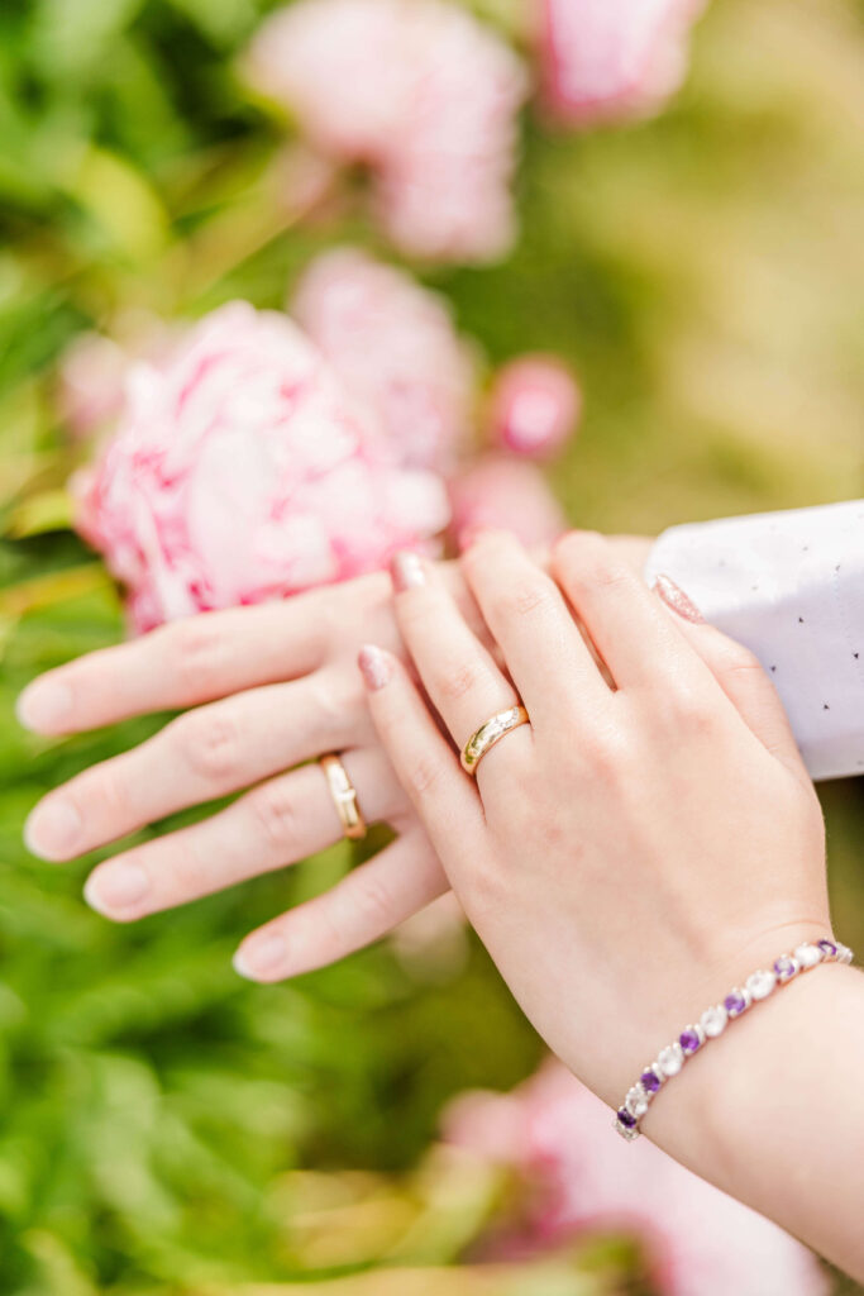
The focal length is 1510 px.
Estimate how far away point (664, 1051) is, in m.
0.311
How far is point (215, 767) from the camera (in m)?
0.382
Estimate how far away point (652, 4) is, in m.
0.465
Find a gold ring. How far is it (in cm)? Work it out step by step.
Position in the image: (343, 797)
Edge pixels: (328, 756), (361, 841)
Size in the image = √((361 - 328)² + (841 - 756)²) = 91 px
Real size ≈ 2.3 cm
Depth = focal length · real size / size in the image = 1510 · 2.3 / 91 = 38.2 cm
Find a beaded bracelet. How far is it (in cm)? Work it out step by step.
Position in the image: (717, 1025)
Edge pixels: (614, 1121), (826, 937)
Size in the image = √((826 - 614)² + (1121 - 937)²) = 281 px
Real size ≈ 5.7 cm
Depth = focal length · real size / size in the image = 1510 · 5.7 / 281 = 30.6 cm
